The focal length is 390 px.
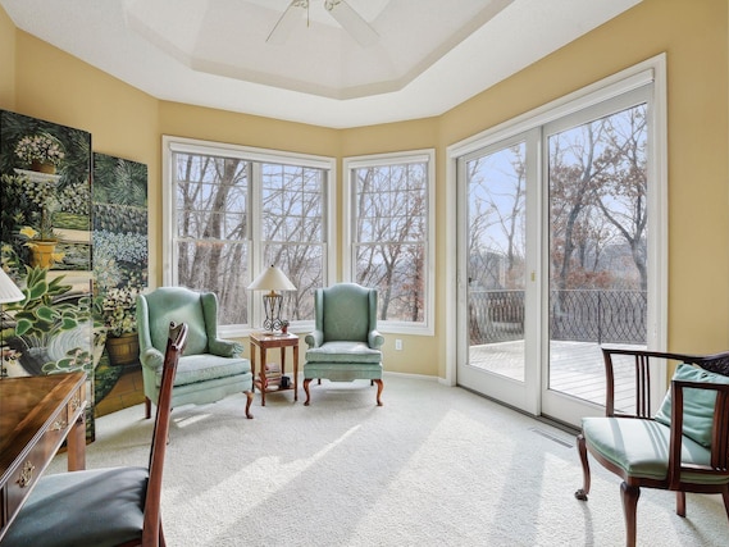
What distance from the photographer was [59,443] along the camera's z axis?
1.33 meters

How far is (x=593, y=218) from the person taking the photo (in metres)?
2.89

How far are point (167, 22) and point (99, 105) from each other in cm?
90

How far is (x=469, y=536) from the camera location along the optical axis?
70.8 inches

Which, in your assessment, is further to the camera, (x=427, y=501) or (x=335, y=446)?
(x=335, y=446)

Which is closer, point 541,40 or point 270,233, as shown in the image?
point 541,40

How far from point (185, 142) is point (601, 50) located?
3497mm

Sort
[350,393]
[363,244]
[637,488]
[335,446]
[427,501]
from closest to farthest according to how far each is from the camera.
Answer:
[637,488]
[427,501]
[335,446]
[350,393]
[363,244]

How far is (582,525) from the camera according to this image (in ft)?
6.18

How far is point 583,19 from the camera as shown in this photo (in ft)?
8.68

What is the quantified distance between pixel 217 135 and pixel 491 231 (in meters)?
2.88

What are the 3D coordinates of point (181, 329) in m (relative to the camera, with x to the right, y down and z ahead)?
(-0.64, 0.20, 1.35)

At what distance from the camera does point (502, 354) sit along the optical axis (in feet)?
11.8

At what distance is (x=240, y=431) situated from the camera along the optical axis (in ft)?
9.53

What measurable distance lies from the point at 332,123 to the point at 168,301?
101 inches

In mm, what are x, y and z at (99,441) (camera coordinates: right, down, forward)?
(-1868, 1180, 2673)

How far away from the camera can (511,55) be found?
3058 millimetres

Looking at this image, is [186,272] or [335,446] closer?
[335,446]

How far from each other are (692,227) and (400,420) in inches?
89.5

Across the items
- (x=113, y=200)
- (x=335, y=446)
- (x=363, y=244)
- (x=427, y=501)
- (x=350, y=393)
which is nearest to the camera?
(x=427, y=501)

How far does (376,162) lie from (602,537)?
367cm

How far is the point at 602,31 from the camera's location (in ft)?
8.84

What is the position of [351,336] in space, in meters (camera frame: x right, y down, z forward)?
(-0.14, 0.64, 4.01)
